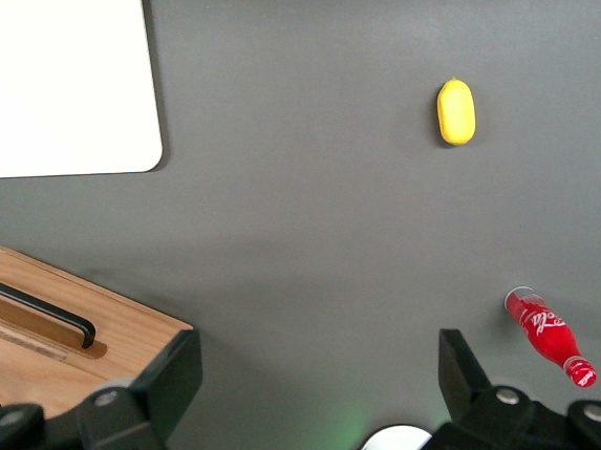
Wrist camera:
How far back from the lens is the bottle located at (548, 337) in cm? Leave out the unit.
51.1
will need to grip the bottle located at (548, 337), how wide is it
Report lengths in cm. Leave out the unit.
5.0
